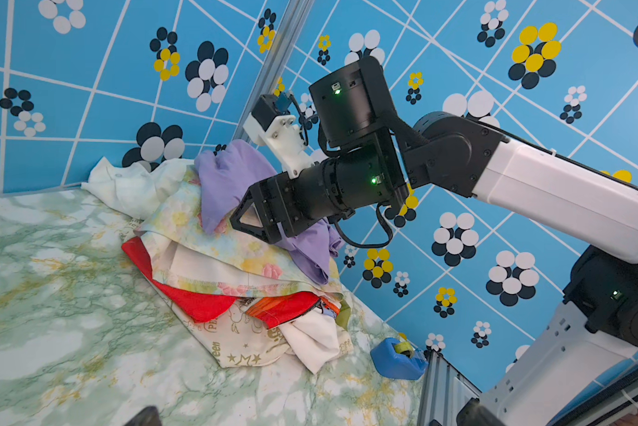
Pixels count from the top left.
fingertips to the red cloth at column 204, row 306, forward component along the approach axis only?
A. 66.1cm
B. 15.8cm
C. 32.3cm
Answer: C.
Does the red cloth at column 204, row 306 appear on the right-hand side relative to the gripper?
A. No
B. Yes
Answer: A.
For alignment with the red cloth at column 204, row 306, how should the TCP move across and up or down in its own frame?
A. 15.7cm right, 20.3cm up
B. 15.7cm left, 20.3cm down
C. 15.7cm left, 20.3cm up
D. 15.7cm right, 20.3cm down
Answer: B.
